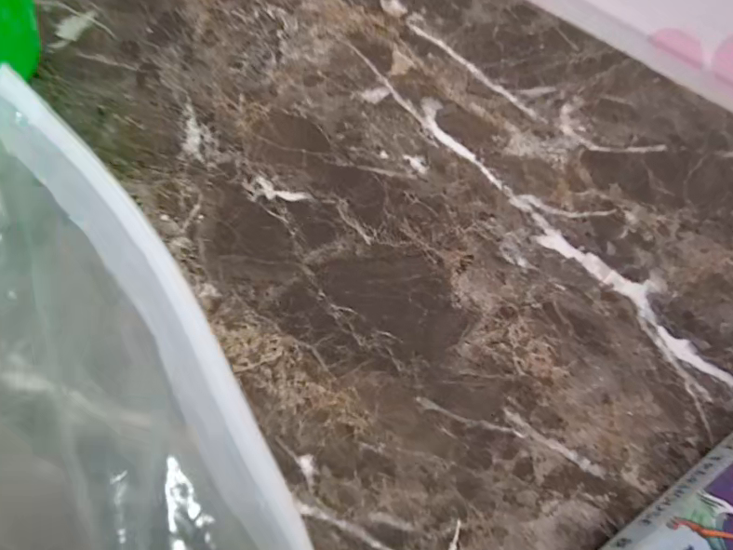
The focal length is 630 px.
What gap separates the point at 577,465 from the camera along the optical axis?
265 mm

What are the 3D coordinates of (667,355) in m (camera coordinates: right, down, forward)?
(0.134, 0.035, 0.290)

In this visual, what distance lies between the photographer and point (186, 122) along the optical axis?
29.9 cm

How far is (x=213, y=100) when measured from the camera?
0.306 meters

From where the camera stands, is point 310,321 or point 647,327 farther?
point 647,327

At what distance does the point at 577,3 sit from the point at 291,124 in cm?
18.0

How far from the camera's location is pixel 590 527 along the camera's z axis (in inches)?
10.08

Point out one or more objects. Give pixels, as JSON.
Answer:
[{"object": "zipper", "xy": [172, 301]}]

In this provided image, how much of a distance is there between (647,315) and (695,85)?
13.5 centimetres

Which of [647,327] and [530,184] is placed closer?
[647,327]

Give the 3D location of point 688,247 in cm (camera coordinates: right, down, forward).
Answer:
(15.4, -1.2, 31.4)

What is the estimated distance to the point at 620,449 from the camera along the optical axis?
0.887 feet

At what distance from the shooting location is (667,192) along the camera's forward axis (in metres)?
0.325

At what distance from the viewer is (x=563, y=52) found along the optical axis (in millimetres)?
350

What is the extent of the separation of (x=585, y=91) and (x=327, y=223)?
0.158 meters

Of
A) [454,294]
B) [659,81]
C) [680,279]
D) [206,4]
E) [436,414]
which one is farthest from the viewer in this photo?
[659,81]

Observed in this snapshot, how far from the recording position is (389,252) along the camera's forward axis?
0.947 ft

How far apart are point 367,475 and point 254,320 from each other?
77mm
